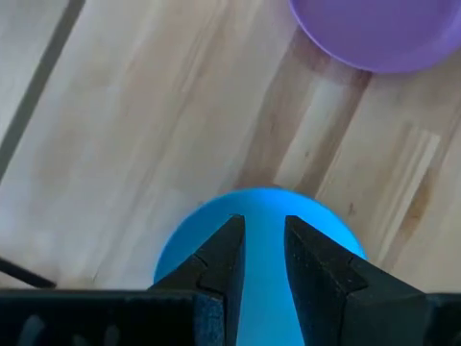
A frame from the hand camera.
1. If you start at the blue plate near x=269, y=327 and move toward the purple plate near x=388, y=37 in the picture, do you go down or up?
Up.
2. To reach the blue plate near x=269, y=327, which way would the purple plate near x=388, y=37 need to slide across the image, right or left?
Left.
